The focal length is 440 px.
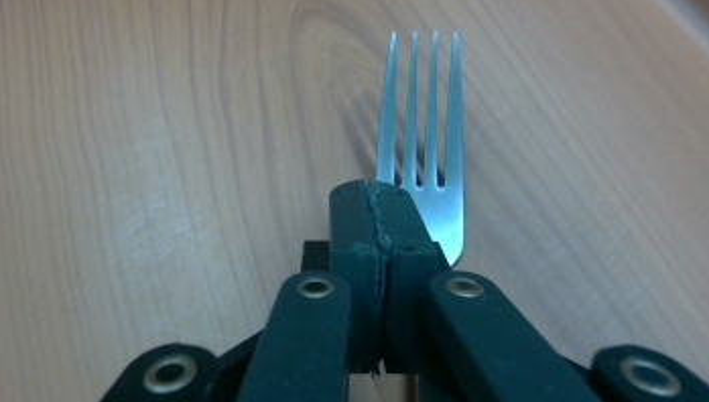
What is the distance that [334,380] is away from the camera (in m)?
0.052

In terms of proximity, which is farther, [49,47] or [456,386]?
[49,47]

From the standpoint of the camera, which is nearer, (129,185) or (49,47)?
(129,185)

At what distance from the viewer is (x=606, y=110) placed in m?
0.139

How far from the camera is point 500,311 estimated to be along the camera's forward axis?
0.067 metres

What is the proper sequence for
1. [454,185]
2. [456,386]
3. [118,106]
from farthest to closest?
[118,106] → [454,185] → [456,386]

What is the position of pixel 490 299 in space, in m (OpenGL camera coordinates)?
(0.021, -0.015, -0.070)

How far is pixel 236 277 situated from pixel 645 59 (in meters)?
0.145

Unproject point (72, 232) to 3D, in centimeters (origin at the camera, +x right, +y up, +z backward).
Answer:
(-8.1, -0.9, -12.1)

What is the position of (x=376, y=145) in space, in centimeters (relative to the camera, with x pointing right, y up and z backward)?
(0.6, 1.7, -13.2)

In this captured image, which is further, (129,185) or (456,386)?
(129,185)

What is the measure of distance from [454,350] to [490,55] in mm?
113

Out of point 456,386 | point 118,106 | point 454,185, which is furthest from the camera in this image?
point 118,106

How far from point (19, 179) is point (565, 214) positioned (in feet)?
0.528

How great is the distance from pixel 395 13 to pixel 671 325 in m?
0.123

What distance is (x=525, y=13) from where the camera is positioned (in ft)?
0.508

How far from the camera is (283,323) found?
6.2 cm

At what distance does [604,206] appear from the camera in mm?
126

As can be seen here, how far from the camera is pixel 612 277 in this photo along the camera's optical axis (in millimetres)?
118

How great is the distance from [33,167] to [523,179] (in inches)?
5.80

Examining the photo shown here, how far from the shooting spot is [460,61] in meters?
0.144

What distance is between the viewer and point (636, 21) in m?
0.154
